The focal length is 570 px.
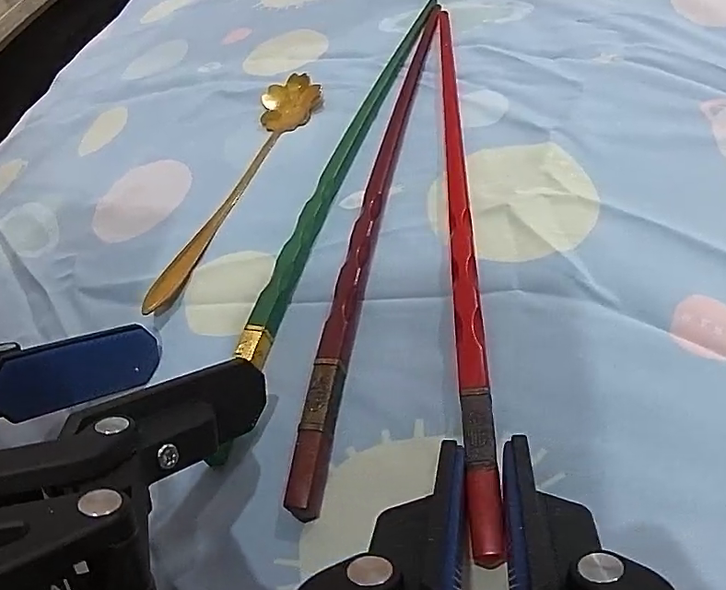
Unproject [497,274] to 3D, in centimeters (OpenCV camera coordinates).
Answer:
(3.6, -0.6, 15.2)

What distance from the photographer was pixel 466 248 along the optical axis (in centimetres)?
15.8

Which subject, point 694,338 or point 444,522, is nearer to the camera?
point 444,522

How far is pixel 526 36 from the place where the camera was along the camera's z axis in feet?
0.731

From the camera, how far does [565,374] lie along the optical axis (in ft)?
0.423

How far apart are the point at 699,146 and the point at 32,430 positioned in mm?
242

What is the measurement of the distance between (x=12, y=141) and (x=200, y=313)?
0.901 feet

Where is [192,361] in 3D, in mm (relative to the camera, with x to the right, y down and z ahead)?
(-52, 19, 166)

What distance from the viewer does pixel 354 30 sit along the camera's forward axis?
26.6 cm

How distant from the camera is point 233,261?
186 millimetres

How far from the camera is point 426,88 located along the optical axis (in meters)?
0.215

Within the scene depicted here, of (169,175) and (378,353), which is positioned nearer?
(378,353)

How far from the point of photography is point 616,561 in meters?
0.071

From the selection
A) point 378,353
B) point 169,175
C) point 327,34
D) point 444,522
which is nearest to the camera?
point 444,522

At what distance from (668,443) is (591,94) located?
0.133 meters

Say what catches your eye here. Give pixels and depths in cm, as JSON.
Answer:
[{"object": "spoon", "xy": [234, 198], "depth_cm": 20.6}]

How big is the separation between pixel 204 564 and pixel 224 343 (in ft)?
0.211

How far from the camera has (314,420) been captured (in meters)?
0.137
